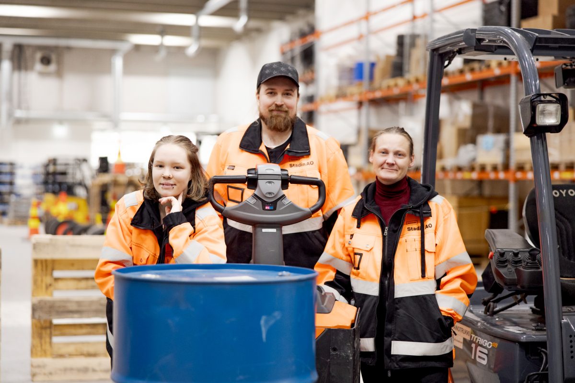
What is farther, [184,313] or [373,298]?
[373,298]

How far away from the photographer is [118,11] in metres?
21.5

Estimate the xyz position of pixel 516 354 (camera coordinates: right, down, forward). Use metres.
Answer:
(1.05, 0.75, 3.15)

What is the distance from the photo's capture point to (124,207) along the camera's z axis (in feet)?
9.61

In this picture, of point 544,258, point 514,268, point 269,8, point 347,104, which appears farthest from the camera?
point 269,8

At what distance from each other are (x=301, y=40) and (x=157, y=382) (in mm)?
15049

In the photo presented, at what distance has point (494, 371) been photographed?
10.7ft

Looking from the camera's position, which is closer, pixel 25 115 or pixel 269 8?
pixel 269 8

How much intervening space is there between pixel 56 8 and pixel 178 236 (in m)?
20.7

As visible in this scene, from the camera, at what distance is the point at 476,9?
10742 mm

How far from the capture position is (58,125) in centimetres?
2777

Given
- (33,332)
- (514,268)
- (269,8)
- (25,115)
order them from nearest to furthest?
(514,268) → (33,332) → (269,8) → (25,115)

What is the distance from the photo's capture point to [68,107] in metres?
27.5

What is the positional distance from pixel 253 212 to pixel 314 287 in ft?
2.76

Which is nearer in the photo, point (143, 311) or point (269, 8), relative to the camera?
point (143, 311)

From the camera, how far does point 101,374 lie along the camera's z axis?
5098mm

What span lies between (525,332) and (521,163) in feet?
18.8

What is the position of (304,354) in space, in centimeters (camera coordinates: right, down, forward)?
(5, 46, 196)

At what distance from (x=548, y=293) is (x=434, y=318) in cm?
47

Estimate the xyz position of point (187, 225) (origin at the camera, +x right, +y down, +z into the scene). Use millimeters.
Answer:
(-400, 137, 2754)

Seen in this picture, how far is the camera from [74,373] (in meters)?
5.04

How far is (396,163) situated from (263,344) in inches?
55.7

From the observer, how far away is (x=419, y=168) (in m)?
10.8
